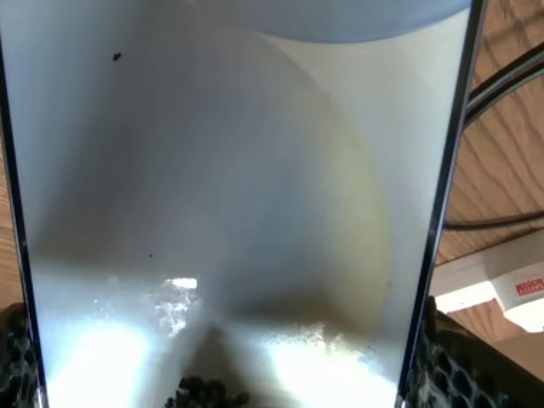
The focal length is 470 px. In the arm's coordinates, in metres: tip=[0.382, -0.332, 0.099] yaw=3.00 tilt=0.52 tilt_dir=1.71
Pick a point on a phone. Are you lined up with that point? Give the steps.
Phone: at (233, 44)
Going straight down, the gripper lands at: (227, 330)
Offset right in the image ≈ 0.004 m
Offset up in the image ≈ 0.051 m
Image right, in the arm's axes = (cos(yaw), sin(yaw)) = (cos(3.00), sin(3.00)) = (-0.990, 0.141)
Image up, in the arm's axes = (-sin(yaw), cos(yaw)) = (-0.141, -0.990)
Move = offset right * image right + offset up * image up = 0.004 * (-0.990, 0.141) + 0.051 * (-0.141, -0.990) = (-0.011, -0.050) m
Goal = tip + move = (0.382, -0.332) + (-0.011, -0.050) = (0.371, -0.382) m
Length of the move = sqrt((-0.011)^2 + (-0.050)^2) = 0.051 m
Lined up (within 0.02 m)? 0.051 >= 0.02, so no
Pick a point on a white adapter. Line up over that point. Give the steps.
White adapter: at (521, 271)
Going straight down, the gripper lands at: (227, 330)
Offset right in the image ≈ 0.219 m
Offset up in the image ≈ -0.208 m (as if seen from straight overhead; perspective puts the point's pixel above the landing spot)
Image right, in the arm's axes = (cos(yaw), sin(yaw)) = (cos(3.00), sin(3.00)) = (-0.990, 0.141)
Image up, in the arm's axes = (-sin(yaw), cos(yaw)) = (-0.141, -0.990)
Move = offset right * image right + offset up * image up = 0.219 * (-0.990, 0.141) + (-0.208) * (-0.141, -0.990) = (-0.187, 0.237) m
Goal = tip + move = (0.382, -0.332) + (-0.187, 0.237) = (0.195, -0.095) m
Length of the move = sqrt((-0.187)^2 + 0.237^2) = 0.302 m
Lined up before moving (within 0.02 m)? 0.302 >= 0.02, so no
